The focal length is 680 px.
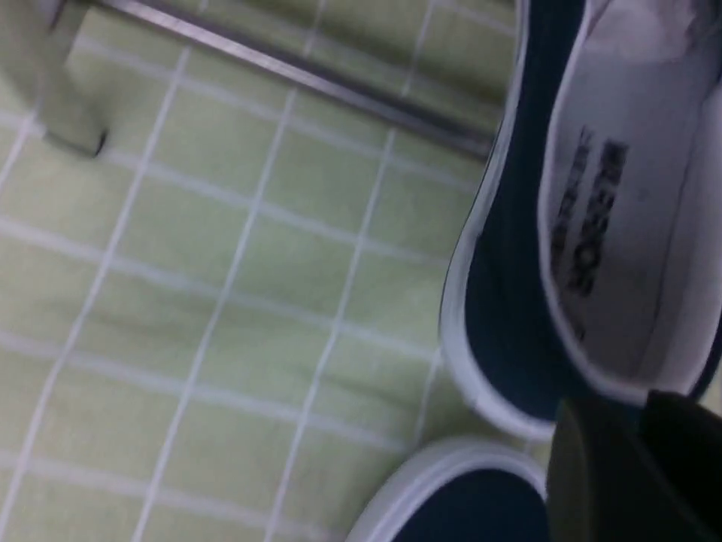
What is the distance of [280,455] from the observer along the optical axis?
27.5 cm

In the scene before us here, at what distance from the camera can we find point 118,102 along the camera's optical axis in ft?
0.94

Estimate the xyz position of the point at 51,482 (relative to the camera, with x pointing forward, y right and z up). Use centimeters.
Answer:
(25.5, -11.6, -8.0)

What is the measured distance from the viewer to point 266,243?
0.952 ft

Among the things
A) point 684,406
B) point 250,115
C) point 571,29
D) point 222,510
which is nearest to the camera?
point 684,406

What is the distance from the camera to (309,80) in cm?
30.7

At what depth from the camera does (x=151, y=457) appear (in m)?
0.26

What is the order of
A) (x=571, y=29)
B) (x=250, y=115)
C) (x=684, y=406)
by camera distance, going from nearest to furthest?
(x=684, y=406) < (x=571, y=29) < (x=250, y=115)

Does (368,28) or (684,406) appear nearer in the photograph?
(684,406)

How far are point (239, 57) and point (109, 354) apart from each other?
14.0cm

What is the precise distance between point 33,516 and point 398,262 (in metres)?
0.17

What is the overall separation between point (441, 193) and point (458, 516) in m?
0.14

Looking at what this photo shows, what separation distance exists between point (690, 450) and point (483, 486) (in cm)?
18.3

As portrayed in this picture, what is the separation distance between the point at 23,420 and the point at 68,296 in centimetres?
4.9

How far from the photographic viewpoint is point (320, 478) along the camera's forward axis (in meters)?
0.28

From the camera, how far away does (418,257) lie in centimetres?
30.2

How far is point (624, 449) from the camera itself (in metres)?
0.10

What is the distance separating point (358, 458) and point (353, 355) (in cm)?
4.2

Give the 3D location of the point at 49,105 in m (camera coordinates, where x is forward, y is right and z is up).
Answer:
(0.240, -0.109, 0.058)

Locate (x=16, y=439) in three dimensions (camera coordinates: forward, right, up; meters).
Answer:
(0.255, -0.129, -0.063)

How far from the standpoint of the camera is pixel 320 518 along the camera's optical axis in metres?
0.27

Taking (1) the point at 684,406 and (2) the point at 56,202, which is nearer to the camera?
(1) the point at 684,406

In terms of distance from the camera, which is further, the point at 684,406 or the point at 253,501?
the point at 253,501
